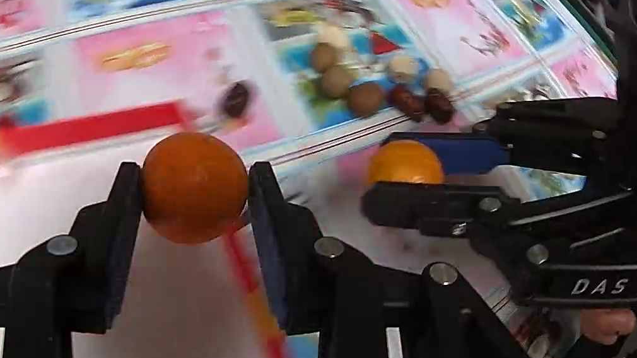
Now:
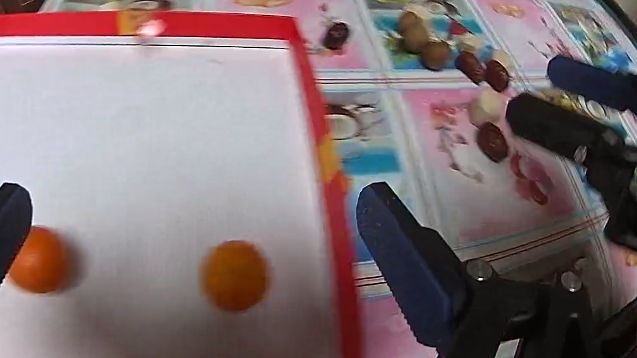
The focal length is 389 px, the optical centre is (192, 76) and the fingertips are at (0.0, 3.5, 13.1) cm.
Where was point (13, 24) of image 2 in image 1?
out of view
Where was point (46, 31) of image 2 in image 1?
out of view
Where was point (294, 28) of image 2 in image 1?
[182, 113]
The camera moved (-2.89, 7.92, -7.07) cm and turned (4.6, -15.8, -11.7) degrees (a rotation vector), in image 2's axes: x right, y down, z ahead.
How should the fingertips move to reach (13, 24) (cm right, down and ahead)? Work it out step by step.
Same point in image 1: out of view, so can't triangulate
Estimated depth ≈ 29.4 cm
Right of the camera ≈ -14.8 cm
Down from the camera ≈ -4.3 cm
From the fingertips = (right, down, depth) − fingertips = (-14.8, -4.3, 29.4) − (0.0, 3.5, 13.1) = (-14.8, -7.8, 16.3) cm
Between the fingers? no
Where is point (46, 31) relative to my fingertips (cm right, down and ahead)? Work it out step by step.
Same point in image 1: out of view, so can't triangulate
Estimated depth ≈ 29.8 cm
Right of the camera ≈ -11.9 cm
Down from the camera ≈ -3.7 cm
From the fingertips = (right, down, depth) − fingertips = (-11.9, -3.7, 29.8) − (0.0, 3.5, 13.1) = (-11.9, -7.2, 16.7) cm
Between the fingers? no
